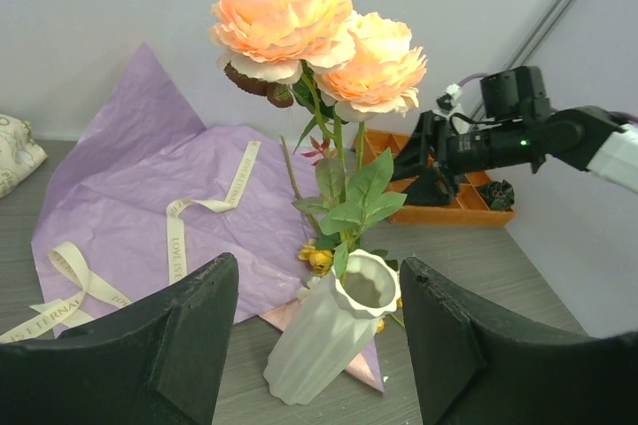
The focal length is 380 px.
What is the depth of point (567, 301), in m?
0.828
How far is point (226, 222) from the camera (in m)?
0.640
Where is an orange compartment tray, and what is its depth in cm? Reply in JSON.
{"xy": [468, 212], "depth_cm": 85.2}
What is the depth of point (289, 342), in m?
0.420
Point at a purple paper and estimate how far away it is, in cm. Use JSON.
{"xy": [147, 159], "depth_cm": 64.0}
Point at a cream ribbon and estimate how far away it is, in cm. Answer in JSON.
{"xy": [217, 205], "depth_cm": 64.9}
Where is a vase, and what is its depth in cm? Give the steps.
Location: (330, 332)
Opposite edges: (301, 304), (358, 353)
Size in pixels = sqrt((358 - 301)^2 + (353 - 304)^2) = 75 px
Actual size ≈ 7.4 cm
Depth = focal length * actual size / size in pixels = 380 * 7.4 / 75 = 37.5 cm
